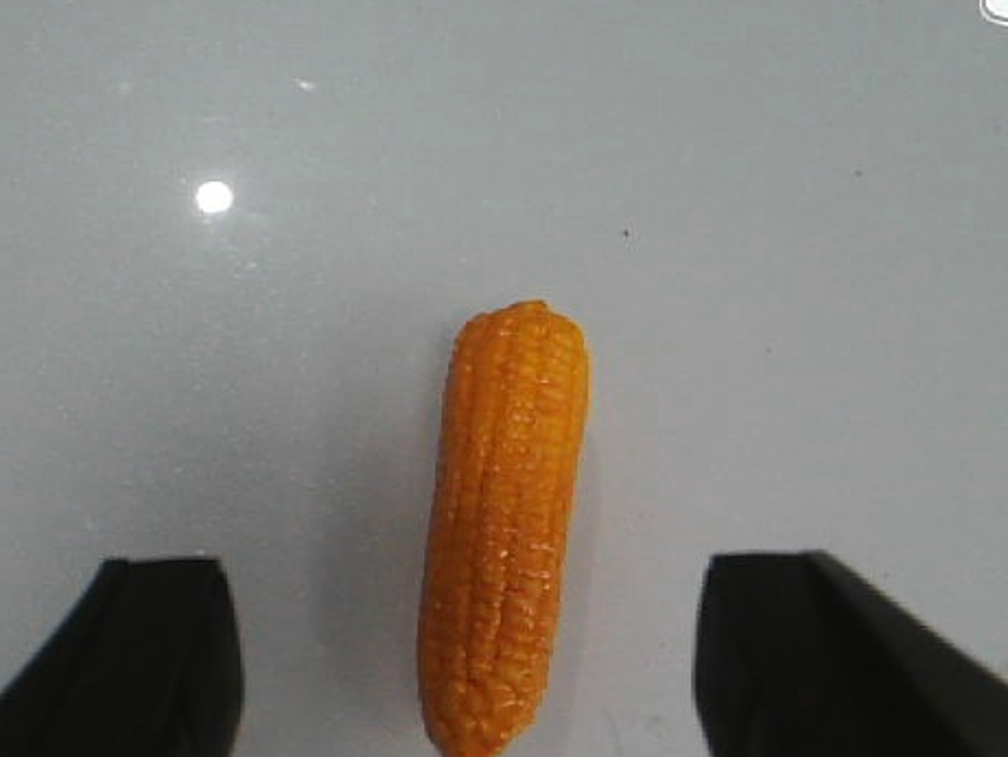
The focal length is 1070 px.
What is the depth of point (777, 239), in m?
0.39
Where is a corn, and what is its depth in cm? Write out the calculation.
Pixel: (519, 375)
Opposite edges: (431, 531), (564, 546)
Size in pixels = √((564 - 431)² + (546 - 531)²) = 134 px
Actual size ≈ 3.8 cm
Depth = focal length · actual size / size in pixels = 1070 · 3.8 / 134 = 30.3 cm
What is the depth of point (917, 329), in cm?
38.0
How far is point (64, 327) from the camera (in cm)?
35.8
